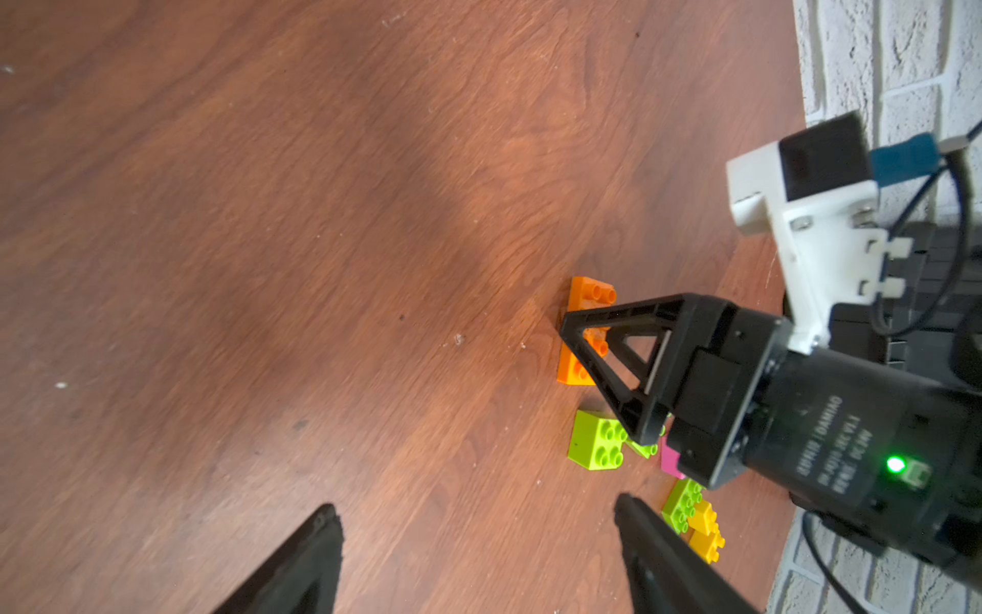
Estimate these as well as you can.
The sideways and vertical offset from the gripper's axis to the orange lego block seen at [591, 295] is 6.8 centimetres to the right and 0.1 centimetres up.
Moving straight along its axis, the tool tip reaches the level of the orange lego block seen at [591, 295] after 13.7 centimetres.
